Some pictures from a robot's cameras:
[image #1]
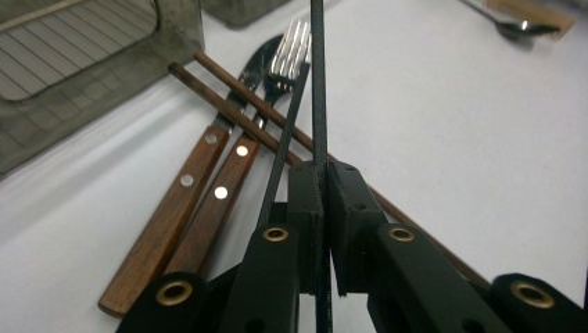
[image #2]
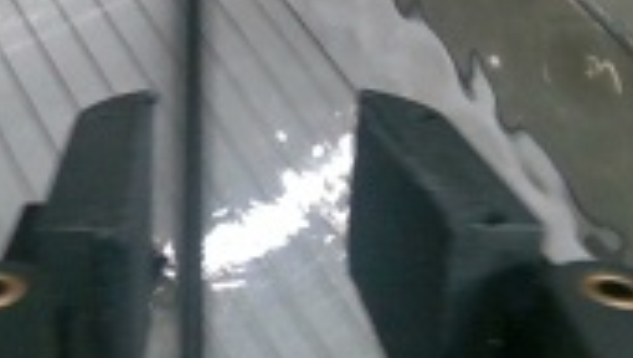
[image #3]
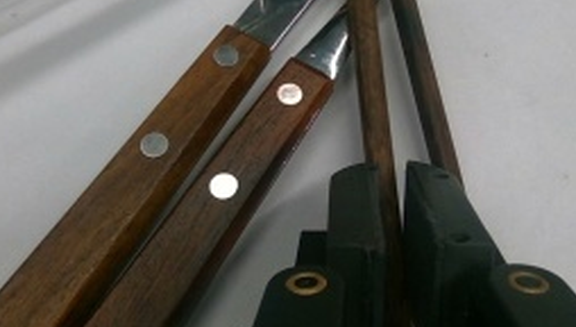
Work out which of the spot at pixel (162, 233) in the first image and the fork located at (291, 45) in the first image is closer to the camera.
The spot at pixel (162, 233) in the first image.

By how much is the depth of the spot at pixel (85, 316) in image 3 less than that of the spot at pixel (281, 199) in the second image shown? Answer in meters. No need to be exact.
0.10 m.

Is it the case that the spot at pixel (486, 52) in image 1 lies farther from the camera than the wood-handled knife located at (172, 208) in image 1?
Yes.

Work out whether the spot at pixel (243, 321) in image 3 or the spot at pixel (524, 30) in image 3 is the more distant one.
The spot at pixel (524, 30) in image 3.

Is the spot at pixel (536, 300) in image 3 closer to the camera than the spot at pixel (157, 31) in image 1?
Yes.

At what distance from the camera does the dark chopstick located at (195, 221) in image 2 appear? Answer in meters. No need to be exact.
~0.19 m.

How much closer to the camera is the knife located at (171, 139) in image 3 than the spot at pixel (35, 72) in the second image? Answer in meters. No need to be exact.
0.09 m.

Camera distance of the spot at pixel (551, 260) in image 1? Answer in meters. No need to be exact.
~0.17 m.

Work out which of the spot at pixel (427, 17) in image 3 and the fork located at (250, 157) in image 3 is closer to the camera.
The fork located at (250, 157) in image 3.

